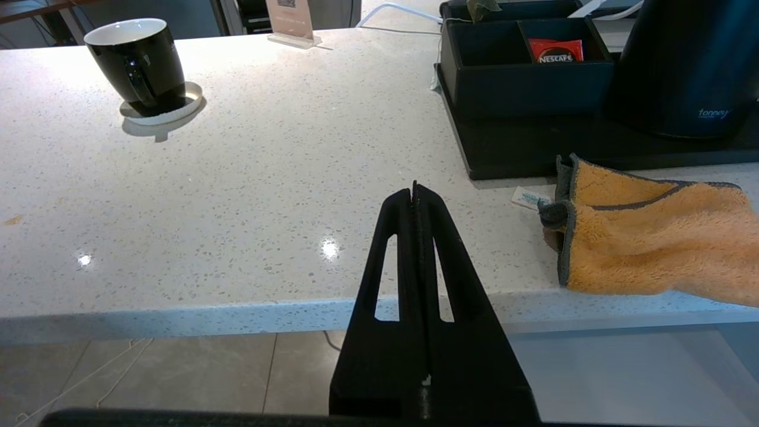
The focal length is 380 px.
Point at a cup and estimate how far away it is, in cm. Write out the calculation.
Location: (130, 45)
Opposite edges: (107, 78), (177, 55)
Apparent span = √((177 − 107)² + (78 − 55)²) = 74 px
Physical span ≈ 8.2 cm
Depth = focal length × physical span ÷ apparent span = 380 × 8.2 ÷ 74 = 42.1 cm
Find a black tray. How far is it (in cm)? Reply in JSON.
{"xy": [510, 147], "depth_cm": 36.8}
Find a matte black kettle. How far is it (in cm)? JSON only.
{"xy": [683, 91], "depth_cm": 36.1}
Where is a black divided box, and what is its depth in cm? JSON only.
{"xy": [501, 85], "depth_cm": 38.6}
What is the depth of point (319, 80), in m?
0.50
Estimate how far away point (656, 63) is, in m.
0.37
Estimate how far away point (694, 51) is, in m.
0.34
